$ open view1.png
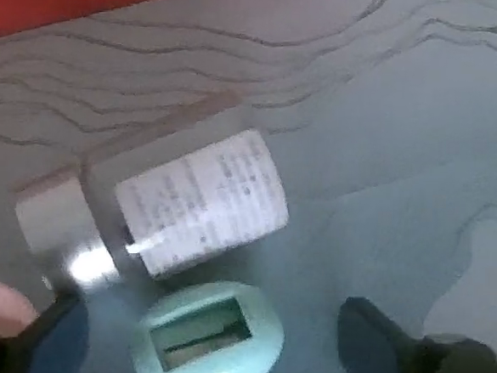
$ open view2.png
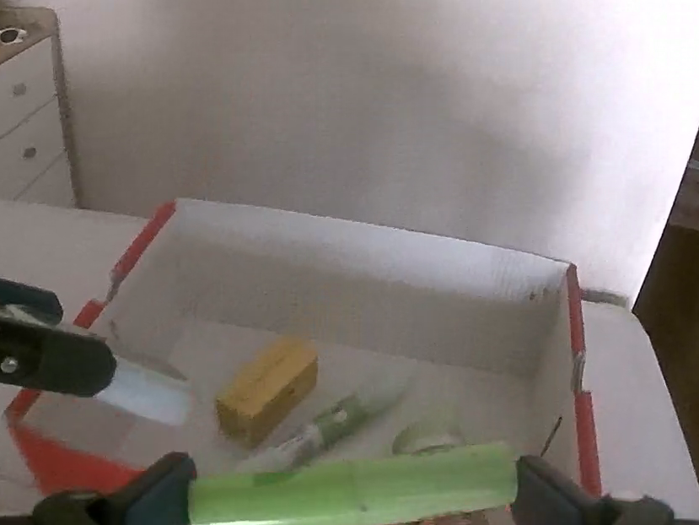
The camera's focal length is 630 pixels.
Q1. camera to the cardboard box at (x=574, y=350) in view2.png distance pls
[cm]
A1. 32.4 centimeters

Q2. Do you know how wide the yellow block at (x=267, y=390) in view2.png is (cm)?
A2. 4.2 centimeters

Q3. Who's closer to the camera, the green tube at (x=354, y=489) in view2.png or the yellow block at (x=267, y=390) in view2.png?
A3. The green tube

